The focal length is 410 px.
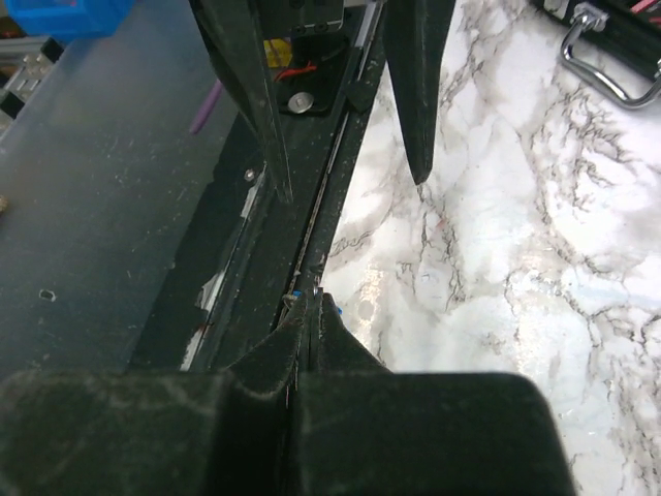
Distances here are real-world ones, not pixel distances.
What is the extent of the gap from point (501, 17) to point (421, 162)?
38.9 cm

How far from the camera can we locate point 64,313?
1.315ft

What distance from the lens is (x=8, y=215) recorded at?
1.621 ft

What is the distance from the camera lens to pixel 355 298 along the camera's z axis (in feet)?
1.092

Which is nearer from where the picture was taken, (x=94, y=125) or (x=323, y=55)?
(x=323, y=55)

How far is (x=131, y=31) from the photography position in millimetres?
617

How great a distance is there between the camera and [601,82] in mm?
356

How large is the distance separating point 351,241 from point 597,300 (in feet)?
0.628

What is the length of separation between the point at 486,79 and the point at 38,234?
0.522 metres

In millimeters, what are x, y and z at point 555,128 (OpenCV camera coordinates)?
(197, -108, 356)

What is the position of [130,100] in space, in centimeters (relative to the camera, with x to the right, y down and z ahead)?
(-27.1, -20.0, 53.7)

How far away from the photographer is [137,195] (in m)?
0.451

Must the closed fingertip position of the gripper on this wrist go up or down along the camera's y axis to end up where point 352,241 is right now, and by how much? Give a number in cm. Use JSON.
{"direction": "up", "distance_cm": 2.8}

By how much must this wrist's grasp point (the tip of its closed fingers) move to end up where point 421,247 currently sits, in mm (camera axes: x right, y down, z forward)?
(80, -22, 189)

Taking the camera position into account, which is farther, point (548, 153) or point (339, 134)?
point (339, 134)

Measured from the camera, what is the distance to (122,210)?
0.447 metres

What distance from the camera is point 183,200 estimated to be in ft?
1.407

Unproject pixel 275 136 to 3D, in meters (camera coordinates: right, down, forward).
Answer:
(-0.020, -0.039, 0.140)

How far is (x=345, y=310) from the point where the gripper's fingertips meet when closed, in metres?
0.184

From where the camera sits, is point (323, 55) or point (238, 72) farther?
point (323, 55)

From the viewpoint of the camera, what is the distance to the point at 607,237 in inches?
11.93

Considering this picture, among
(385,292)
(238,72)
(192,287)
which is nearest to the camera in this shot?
(238,72)

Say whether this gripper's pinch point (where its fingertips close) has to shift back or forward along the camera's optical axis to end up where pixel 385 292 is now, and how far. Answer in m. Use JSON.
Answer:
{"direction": "forward", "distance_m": 0.179}

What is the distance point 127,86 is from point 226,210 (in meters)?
0.296

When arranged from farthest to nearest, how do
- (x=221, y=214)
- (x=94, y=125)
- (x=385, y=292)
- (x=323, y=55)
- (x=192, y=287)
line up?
(x=94, y=125) > (x=323, y=55) > (x=221, y=214) > (x=192, y=287) > (x=385, y=292)

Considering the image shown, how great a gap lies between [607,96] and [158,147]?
469mm

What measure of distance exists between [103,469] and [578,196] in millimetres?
368
